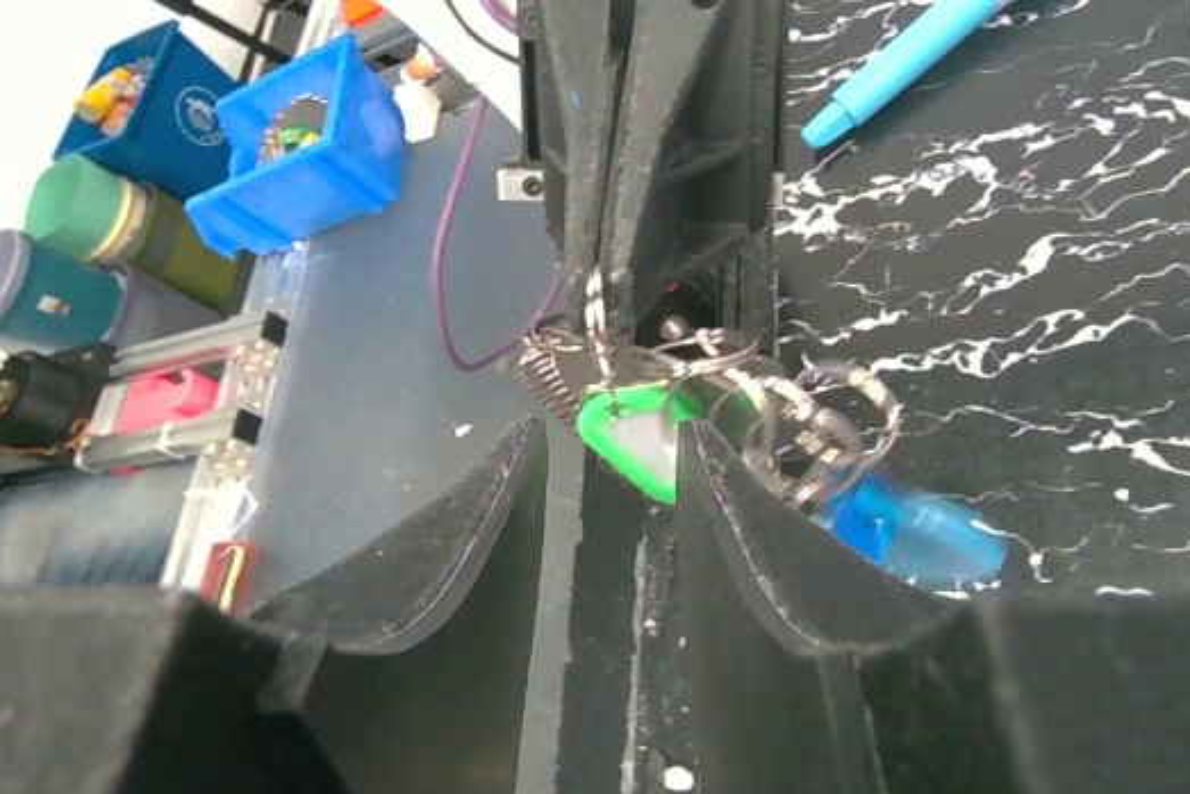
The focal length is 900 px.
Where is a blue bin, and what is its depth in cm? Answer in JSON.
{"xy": [171, 144], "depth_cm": 226.1}
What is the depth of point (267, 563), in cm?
79.0
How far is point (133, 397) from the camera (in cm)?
100.8
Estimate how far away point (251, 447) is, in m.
0.876
